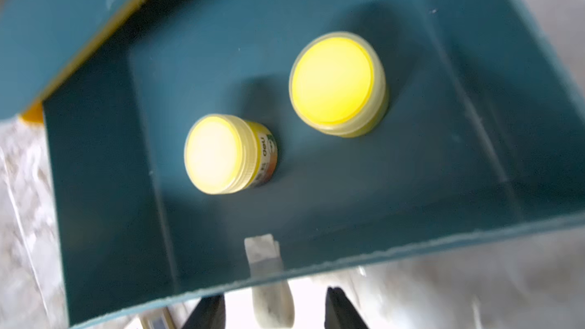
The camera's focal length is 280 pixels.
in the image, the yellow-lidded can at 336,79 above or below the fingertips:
above
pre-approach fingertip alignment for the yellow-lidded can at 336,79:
0.8 inches to the right / 2.5 inches up
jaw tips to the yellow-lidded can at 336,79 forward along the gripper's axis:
1.4 inches
